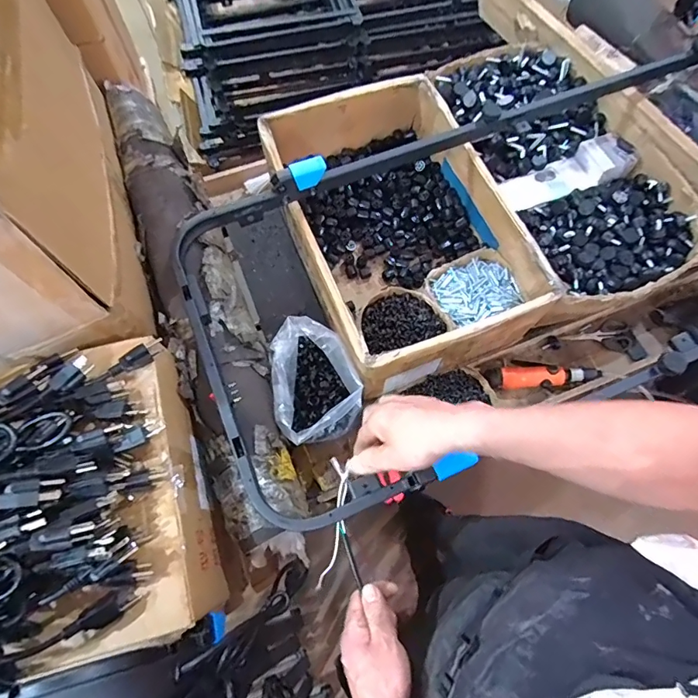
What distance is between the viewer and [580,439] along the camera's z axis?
41.5 cm

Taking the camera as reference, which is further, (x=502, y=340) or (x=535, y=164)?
(x=535, y=164)

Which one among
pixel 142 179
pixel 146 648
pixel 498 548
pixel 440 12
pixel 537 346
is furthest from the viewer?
pixel 440 12

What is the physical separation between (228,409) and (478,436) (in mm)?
315

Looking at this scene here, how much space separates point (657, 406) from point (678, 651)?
0.771 feet

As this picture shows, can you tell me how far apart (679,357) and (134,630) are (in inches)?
27.81

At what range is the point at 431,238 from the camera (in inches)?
36.18

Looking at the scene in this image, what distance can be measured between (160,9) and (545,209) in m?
2.088

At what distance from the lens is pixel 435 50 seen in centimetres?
200.2

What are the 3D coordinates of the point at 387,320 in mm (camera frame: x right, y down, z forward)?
(67, -49, 785)

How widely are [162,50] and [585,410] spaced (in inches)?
88.79

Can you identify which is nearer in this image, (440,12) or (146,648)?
(146,648)

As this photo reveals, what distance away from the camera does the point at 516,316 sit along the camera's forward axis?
691 millimetres

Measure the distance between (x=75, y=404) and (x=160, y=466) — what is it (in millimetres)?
129

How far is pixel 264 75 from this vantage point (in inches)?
61.80

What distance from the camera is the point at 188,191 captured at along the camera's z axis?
759 millimetres

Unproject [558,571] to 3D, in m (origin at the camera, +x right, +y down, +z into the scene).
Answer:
(0.174, 0.184, 0.374)

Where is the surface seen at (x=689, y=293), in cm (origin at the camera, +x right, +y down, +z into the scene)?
(69.2, -11.3, 92.0)

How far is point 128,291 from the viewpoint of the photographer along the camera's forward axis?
646 mm

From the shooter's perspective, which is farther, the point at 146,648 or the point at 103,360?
the point at 103,360

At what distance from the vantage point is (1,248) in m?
0.425

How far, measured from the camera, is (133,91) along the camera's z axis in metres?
0.846

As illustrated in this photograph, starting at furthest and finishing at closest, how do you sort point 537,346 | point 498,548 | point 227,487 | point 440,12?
point 440,12
point 537,346
point 227,487
point 498,548
